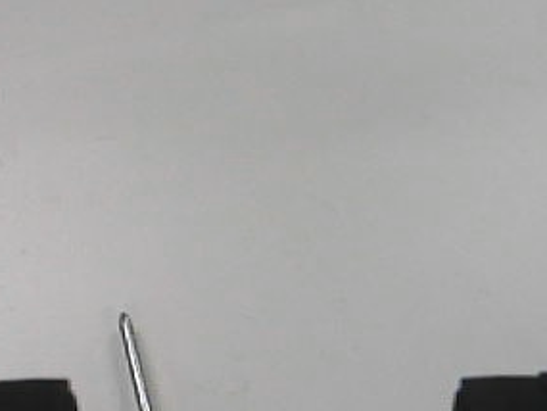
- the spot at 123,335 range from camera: 41.1 centimeters
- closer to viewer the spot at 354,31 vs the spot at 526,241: the spot at 526,241
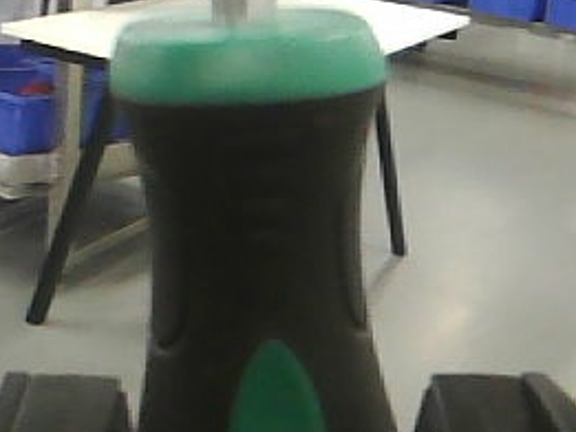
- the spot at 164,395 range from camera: 10.2 centimeters
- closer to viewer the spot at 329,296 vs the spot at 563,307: the spot at 329,296
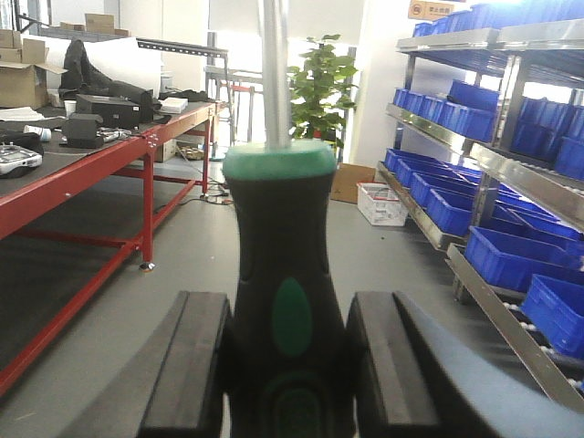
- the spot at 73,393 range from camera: 160.0 centimeters
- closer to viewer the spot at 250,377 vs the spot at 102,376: the spot at 250,377
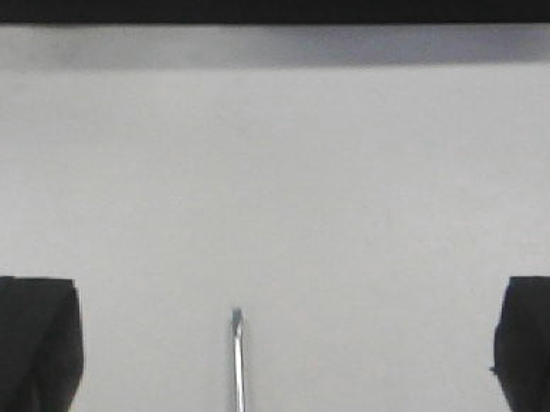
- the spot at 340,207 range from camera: 53.0 centimeters
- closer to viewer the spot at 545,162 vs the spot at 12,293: the spot at 12,293
